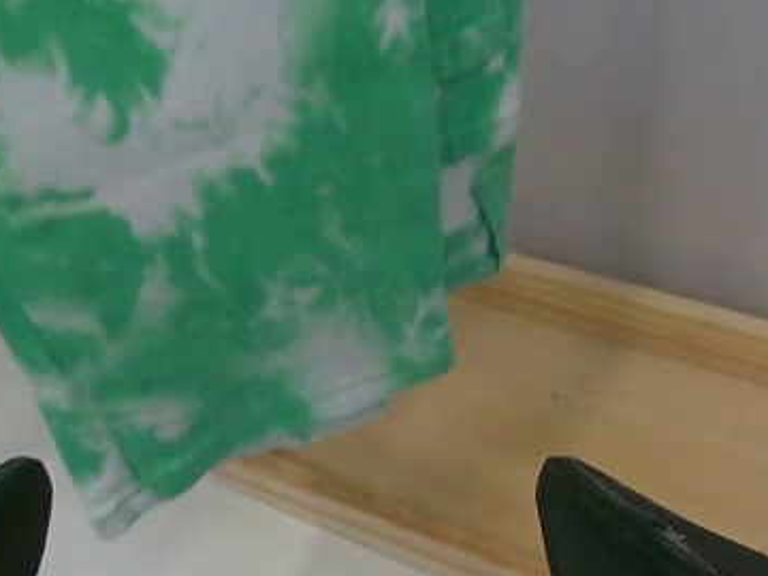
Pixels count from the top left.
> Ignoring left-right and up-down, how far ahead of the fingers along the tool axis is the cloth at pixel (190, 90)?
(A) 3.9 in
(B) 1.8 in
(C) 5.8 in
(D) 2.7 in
(C) 5.8 in
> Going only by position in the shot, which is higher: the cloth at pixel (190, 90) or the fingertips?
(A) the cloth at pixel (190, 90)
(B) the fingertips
(A) the cloth at pixel (190, 90)
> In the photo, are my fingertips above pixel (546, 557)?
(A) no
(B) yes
(B) yes
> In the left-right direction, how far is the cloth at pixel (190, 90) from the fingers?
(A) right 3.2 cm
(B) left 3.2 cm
(B) left 3.2 cm
